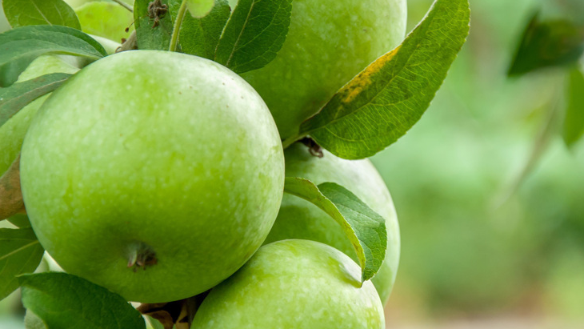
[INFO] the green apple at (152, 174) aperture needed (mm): 70
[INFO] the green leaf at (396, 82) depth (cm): 31.6
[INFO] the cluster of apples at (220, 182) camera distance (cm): 27.3
